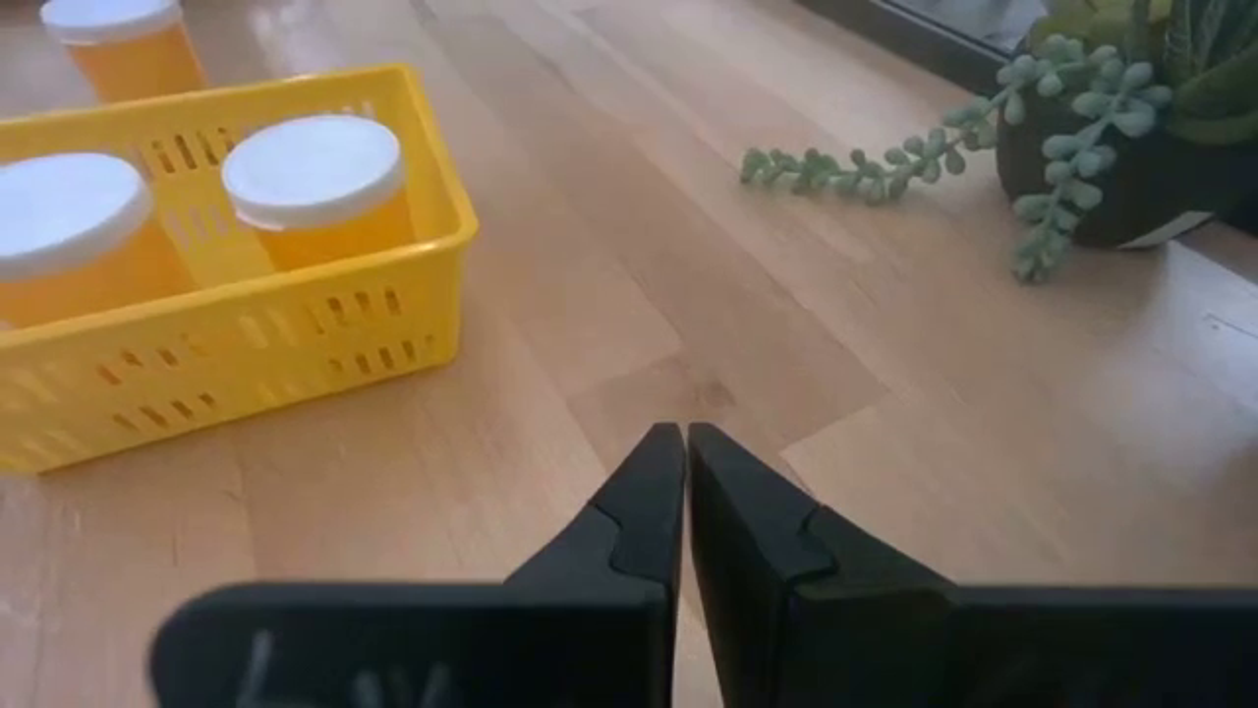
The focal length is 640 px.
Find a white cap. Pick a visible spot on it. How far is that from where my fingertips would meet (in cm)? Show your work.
Where the fingertips would meet: pixel (689, 462), depth ≈ 10.9 cm
White cap: pixel (311, 170), depth ≈ 16.9 cm
Forward = object depth − fingertip depth = 16.9 − 10.9 = 6.0 cm
Right of the fingertips ≈ -9.4 cm
Down from the fingertips ≈ -6.7 cm
Straight-line distance = √(forward² + right² + down²) = √(6.0² + (-9.4)² + (-6.7)²) = 13.0 cm
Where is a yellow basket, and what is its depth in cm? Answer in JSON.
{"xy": [124, 376], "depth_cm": 16.2}
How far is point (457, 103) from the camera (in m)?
0.338
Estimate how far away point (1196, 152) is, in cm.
20.8
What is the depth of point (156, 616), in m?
0.157
